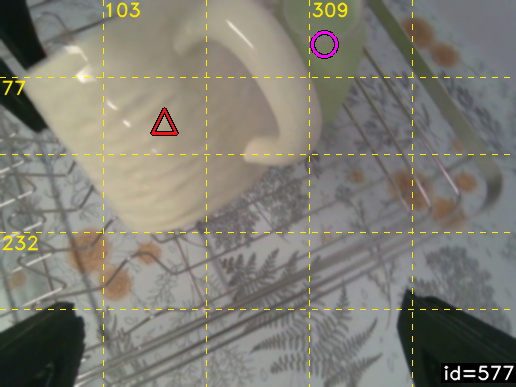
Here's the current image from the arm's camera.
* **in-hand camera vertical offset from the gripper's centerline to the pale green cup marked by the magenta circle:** up: 2.5 in
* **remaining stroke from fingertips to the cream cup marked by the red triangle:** 2.1 in
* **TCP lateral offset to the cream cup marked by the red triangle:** left: 1.2 in
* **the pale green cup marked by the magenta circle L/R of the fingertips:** right
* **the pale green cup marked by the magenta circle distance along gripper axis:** 6.9 in
